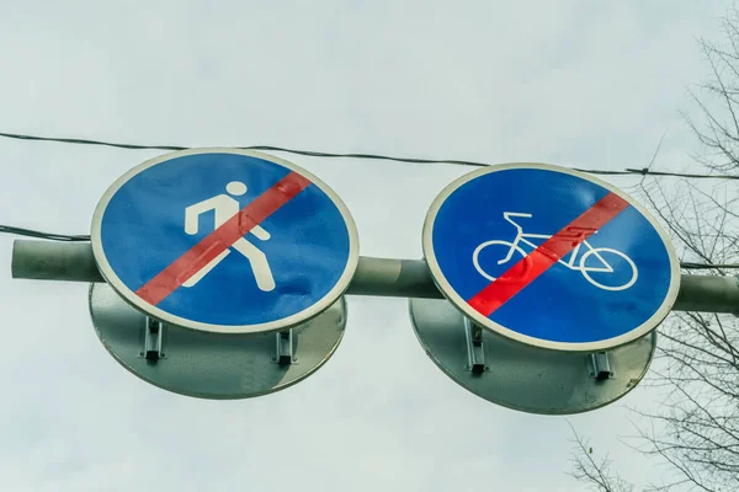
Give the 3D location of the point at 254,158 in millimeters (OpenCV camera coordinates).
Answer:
(-497, -380, 4375)

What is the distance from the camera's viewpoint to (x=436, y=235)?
4.06 meters

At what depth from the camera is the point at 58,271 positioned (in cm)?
352

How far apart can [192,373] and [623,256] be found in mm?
1820

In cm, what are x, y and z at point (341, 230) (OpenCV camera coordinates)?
(-11, -6, 407)

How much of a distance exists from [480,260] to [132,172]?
1.45 m

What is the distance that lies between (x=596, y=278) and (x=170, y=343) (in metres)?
1.72

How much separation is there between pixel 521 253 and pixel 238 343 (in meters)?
1.20

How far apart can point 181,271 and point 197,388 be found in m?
0.49

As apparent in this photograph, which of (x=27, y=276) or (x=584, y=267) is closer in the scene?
(x=27, y=276)

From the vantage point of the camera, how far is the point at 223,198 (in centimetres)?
411

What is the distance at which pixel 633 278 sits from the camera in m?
4.10

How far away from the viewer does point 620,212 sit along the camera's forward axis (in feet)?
14.4

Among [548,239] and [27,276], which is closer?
[27,276]

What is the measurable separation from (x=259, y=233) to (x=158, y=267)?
435 millimetres

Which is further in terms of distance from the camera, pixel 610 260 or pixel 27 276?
pixel 610 260

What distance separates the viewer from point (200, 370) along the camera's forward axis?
3.96 m

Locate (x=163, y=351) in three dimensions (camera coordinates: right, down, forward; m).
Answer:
(-0.81, 0.41, 3.96)

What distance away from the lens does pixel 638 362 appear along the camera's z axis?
14.3 feet

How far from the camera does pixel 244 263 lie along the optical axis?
3834mm

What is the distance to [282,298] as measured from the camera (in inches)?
148
